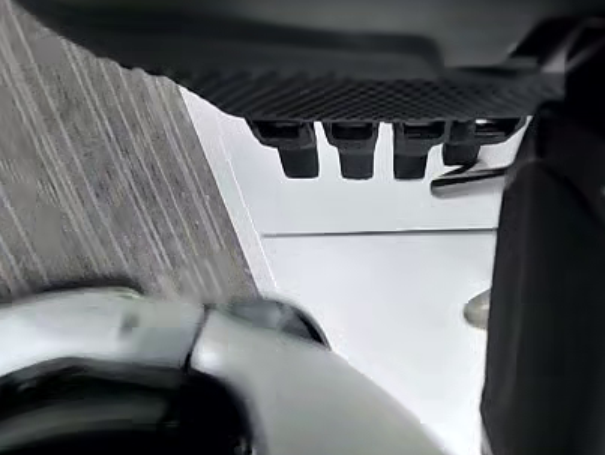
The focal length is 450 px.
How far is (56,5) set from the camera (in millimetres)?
59

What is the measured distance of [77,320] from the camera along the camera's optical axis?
114 mm

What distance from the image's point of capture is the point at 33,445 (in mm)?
79

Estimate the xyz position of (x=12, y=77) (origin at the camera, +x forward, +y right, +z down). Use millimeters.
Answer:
(581, -317, -166)

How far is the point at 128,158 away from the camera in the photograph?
2.043ft

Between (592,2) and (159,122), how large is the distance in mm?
638

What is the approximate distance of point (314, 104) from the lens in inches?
3.20

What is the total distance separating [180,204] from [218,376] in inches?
22.70

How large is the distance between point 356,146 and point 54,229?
54.3cm

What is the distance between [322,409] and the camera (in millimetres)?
73

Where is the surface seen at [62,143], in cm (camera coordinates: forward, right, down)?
(59.7, -27.5, -9.7)

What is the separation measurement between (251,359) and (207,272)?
579 millimetres

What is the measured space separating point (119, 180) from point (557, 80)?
61.7 centimetres

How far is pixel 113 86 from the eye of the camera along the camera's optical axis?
2.028 feet

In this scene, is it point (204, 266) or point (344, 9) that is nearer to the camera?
point (344, 9)

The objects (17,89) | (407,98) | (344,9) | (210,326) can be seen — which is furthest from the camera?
(17,89)

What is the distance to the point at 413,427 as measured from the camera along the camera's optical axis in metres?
0.07

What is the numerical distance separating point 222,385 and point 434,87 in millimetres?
64

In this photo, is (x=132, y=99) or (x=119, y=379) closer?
(x=119, y=379)

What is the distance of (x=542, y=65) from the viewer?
2.24 inches

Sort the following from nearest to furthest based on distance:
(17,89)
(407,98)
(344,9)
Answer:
(344,9) → (407,98) → (17,89)

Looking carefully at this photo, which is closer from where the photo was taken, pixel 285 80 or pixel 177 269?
pixel 285 80

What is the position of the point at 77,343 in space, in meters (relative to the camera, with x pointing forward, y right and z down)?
(0.105, -0.047, 0.025)
